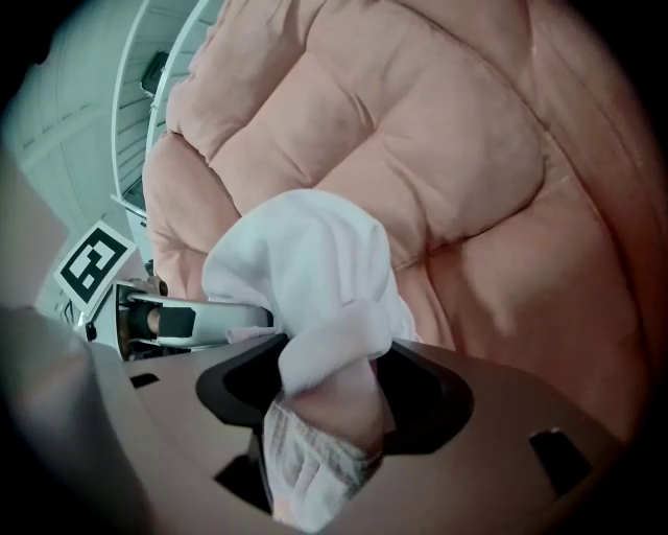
Of the spot at (246, 207) and the spot at (305, 141), the shallower in depth is the spot at (305, 141).
The estimated depth of the spot at (207, 236) from the camera is 21 centimeters.
The spot at (323, 119) sits 12 centimeters from the camera.
From where the picture was taken, the spot at (323, 136) is about 14 centimeters away.
The spot at (254, 202) has a depth from the camera of 20 centimeters.
